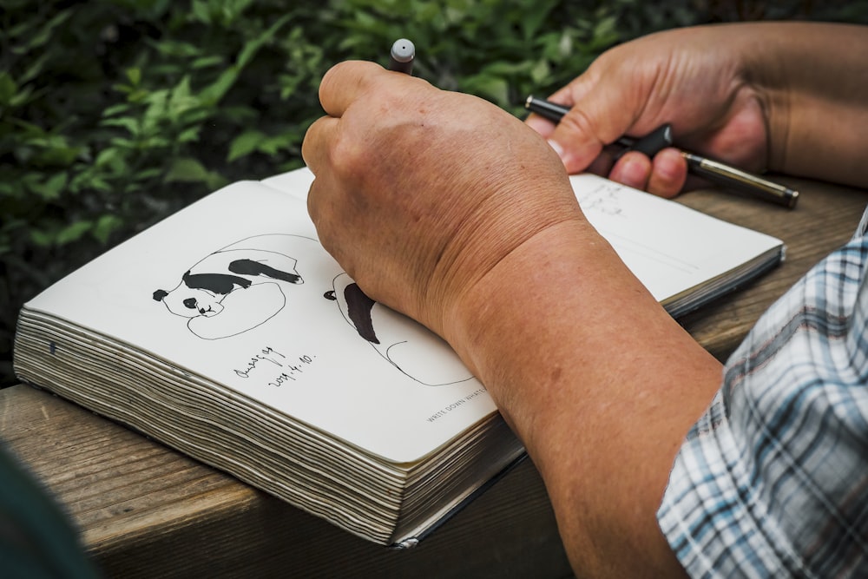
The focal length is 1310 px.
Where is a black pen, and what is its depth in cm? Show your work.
Pixel: (693, 161)
Opposite edges: (527, 101), (795, 200)
Apparent size = sqrt((795 - 527)**2 + (200 - 101)**2) = 286 px
Actual size ~ 13.0 cm
Depth = focal length * actual size / apparent size = 1310 * 13.0 / 286 = 59.5 cm
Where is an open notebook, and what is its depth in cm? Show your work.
Pixel: (322, 352)
Opposite edges: (15, 367), (780, 258)
Apparent size = sqrt((780 - 15)**2 + (367 - 258)**2) = 773 px
Actual size ~ 26.0 cm
Depth = focal length * actual size / apparent size = 1310 * 26.0 / 773 = 44.1 cm
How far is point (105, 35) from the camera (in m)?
0.691
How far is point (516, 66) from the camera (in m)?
0.694
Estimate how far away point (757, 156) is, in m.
0.632
